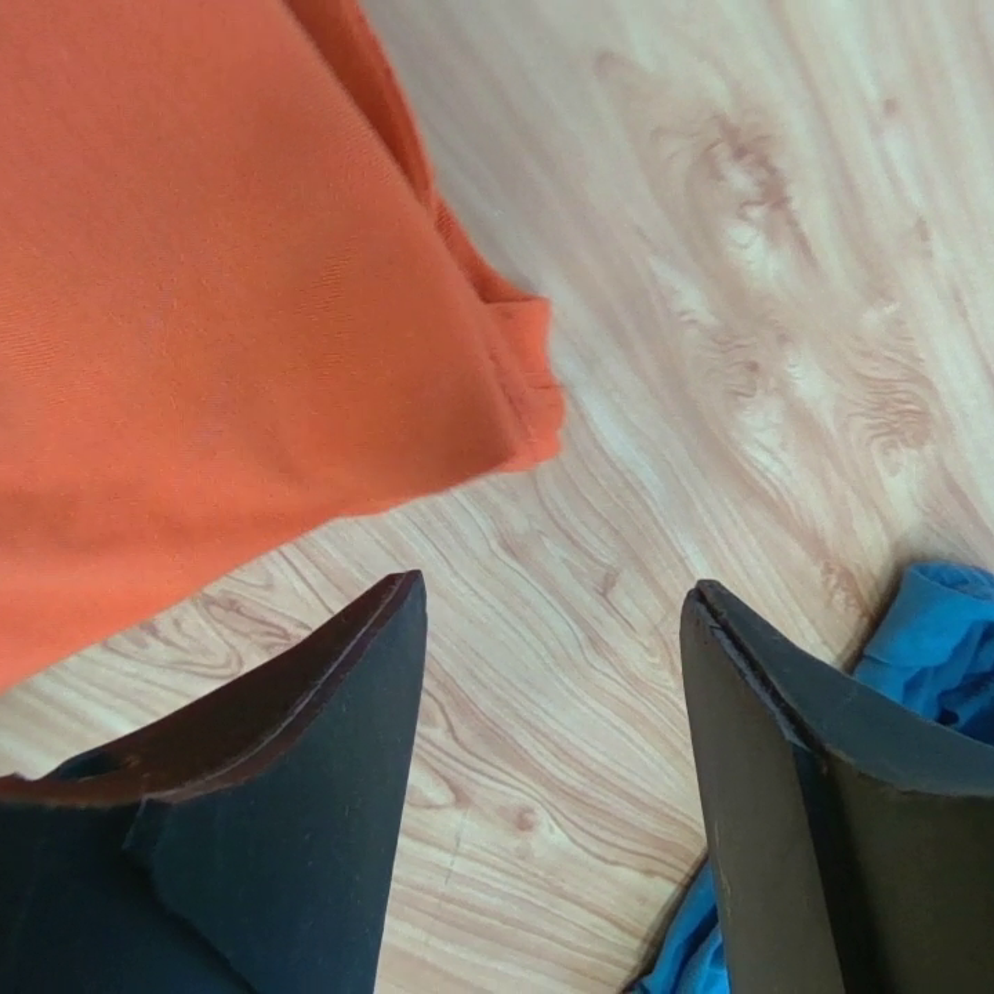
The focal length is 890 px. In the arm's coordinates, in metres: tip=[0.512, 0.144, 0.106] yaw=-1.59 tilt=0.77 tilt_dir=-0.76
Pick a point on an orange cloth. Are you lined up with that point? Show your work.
Orange cloth: pixel (108, 329)
Going straight down, the gripper lands at: (374, 475)
Error right in the image ≈ -0.052 m
Error up in the image ≈ 0.038 m
Image right, in the arm's axes = (cos(yaw), sin(yaw)) = (cos(-1.59), sin(-1.59)) = (-0.019, -1.000)
Image up, in the arm's axes = (-sin(yaw), cos(yaw)) = (1.000, -0.019)
Move = error right × image right + error up × image up = -0.052 × (-0.019, -1.000) + 0.038 × (1.000, -0.019) = (0.039, 0.051) m
Target = tip + move = (0.512, 0.144) + (0.039, 0.051) = (0.551, 0.195) m
Distance to move = √(0.039² + 0.051²) = 0.064 m
Lined up (within 0.02 m)? 0.064 ≥ 0.02, so no
